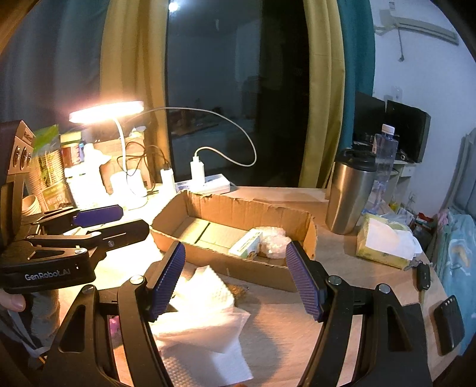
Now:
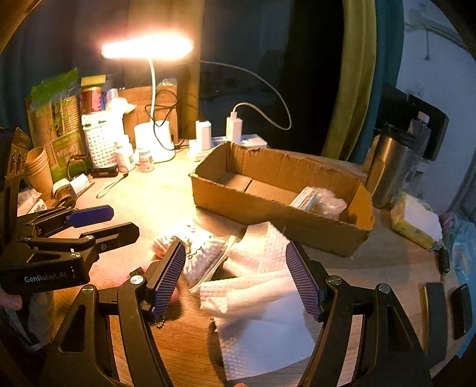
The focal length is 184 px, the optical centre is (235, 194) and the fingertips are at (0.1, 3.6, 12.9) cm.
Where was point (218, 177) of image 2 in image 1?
[177, 224]
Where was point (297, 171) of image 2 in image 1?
[247, 212]
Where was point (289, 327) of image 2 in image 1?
[224, 354]
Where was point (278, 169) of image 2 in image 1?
[230, 212]
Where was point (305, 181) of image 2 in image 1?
[256, 220]
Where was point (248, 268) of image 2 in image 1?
[189, 305]
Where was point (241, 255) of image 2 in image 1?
[183, 295]
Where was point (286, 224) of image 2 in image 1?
[227, 266]
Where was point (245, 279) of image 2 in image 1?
[186, 312]
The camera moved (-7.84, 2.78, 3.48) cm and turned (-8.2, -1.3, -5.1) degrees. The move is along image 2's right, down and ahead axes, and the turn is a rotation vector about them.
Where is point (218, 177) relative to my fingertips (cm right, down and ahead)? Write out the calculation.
Match in image 1: (177, 224)
Lens distortion: small
With the camera's turn undone = (177, 224) rotated by (8.2, 1.3, 5.1) degrees = (181, 192)
Parallax in x = 181 − 218 = -37 px
Pixels from centre = 181 − 235 = -54 px
Depth = (focal length × move right − pixels from centre × move ahead) ÷ parallax = (184 × (-7.84) − (-54) × 3.48) ÷ (-37) = (-1442.56 − (-187.92)) ÷ (-37) = -1254.64 ÷ (-37) = 33.9 cm
Right of the camera ≈ -3.1 cm
Down from the camera ≈ -3.3 cm
From the fingertips = (right, down, depth) − fingertips = (-3.1, -3.3, 33.9) − (0.1, 3.6, 12.9) = (-3.2, -6.9, 21.0) cm
Between the fingers? no
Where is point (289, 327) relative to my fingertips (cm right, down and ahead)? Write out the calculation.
Match in image 1: (224, 354)
Lens distortion: too large to triangulate
Estimated depth ≈ 14.2 cm
Right of the camera ≈ 5.5 cm
Down from the camera ≈ 13.1 cm
From the fingertips = (right, down, depth) − fingertips = (5.5, 13.1, 14.2) − (0.1, 3.6, 12.9) = (5.4, 9.5, 1.3) cm
Between the fingers? no
